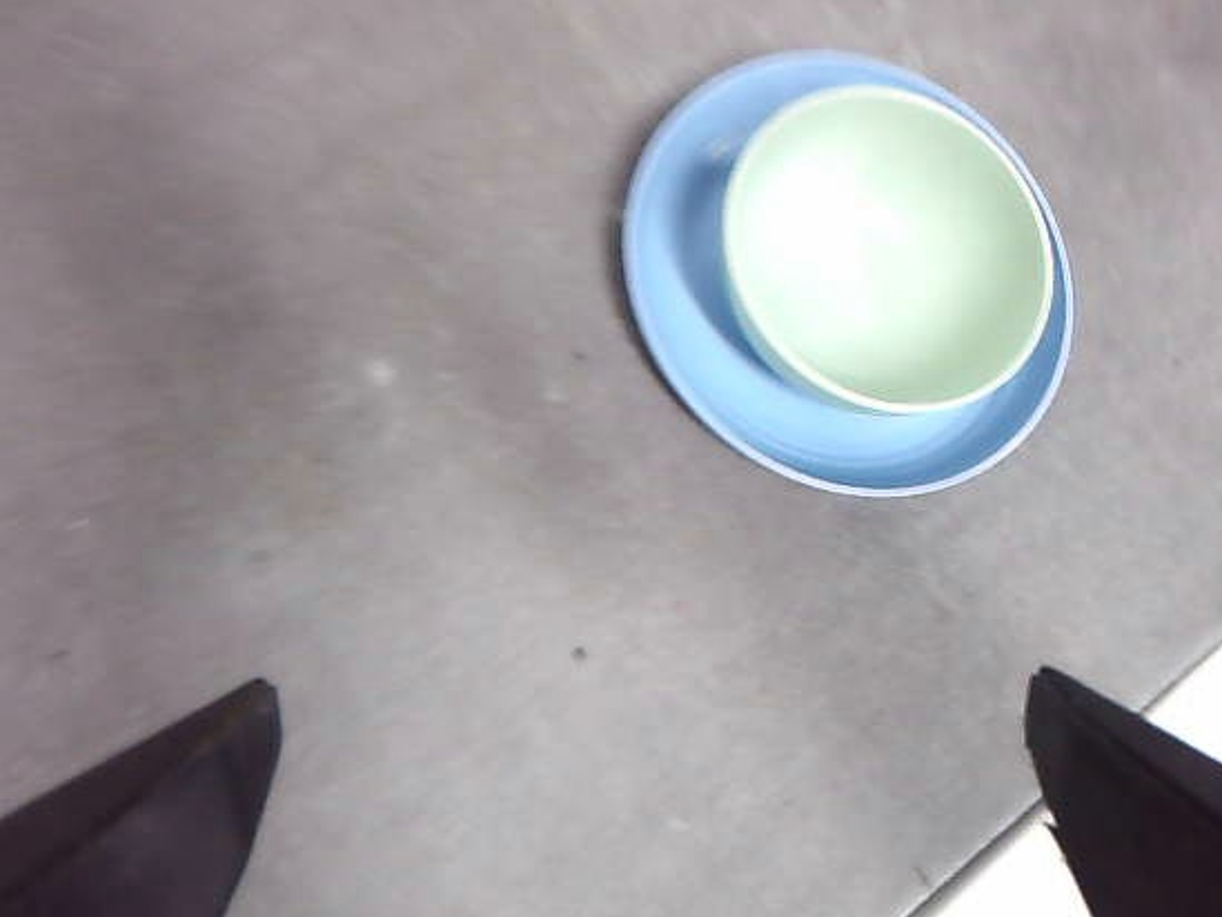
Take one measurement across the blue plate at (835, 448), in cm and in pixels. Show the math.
True size ~ 20.4 cm
Opposite edges: (680, 106), (1018, 444)
Apparent size = sqrt((1018 - 680)**2 + (444 - 106)**2) = 478 px
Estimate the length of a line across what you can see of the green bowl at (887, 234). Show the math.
True size ~ 13.2 cm
Opposite edges: (889, 90), (889, 410)
Apparent size = 410 - 90 = 320 px
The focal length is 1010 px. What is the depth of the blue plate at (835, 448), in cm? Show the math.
Depth = focal length * true size / apparent size = 1010 * 20.4 / 478 = 43.1 cm
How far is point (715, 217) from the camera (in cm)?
45.0
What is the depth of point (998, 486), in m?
0.450
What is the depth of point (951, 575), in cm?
43.3
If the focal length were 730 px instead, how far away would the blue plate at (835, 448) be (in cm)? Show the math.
Depth = focal length * true size / apparent size = 730 * 20.4 / 478 = 31.2 cm
